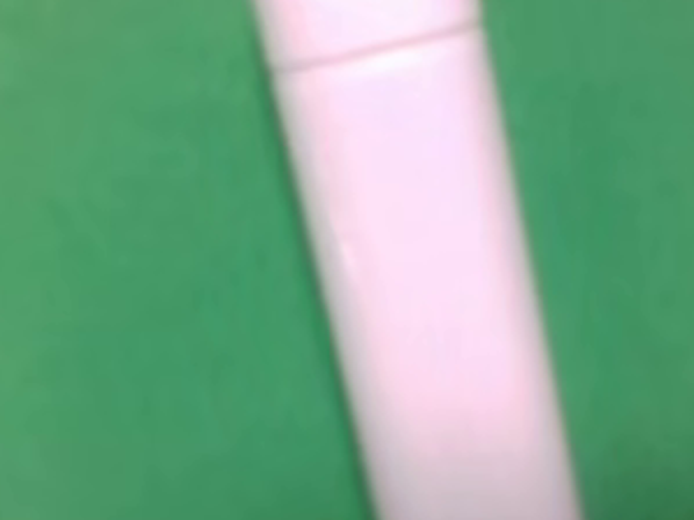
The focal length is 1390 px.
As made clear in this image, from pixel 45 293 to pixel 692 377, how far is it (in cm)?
5.8

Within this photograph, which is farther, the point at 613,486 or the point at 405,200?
the point at 613,486

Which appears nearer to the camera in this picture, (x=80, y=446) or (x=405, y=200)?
(x=405, y=200)

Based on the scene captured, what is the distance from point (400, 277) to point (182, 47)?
2.8 centimetres

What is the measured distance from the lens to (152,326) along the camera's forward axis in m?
0.122

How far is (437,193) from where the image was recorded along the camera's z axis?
4.07 inches

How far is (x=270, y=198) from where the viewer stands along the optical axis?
4.71 inches

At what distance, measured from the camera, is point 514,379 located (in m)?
0.108

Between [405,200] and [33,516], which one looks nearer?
[405,200]

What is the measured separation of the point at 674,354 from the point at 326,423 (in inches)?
1.26

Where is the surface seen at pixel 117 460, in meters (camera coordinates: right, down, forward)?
(-0.021, 0.018, 0.124)

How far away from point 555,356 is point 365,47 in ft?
0.125

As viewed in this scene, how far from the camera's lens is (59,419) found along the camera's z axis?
123 mm

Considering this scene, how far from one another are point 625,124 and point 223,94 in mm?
35

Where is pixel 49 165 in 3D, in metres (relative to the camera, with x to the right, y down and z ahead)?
(-0.025, -0.008, 0.118)

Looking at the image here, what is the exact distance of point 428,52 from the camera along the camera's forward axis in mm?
101

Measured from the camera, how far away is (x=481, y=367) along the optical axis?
0.348 ft

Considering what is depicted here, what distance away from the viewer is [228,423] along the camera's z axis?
12.5 cm

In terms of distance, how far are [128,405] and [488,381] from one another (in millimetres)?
35

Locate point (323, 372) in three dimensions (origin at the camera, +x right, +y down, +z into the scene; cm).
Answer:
(-0.2, 1.0, 12.4)

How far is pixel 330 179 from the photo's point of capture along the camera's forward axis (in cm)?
10.4
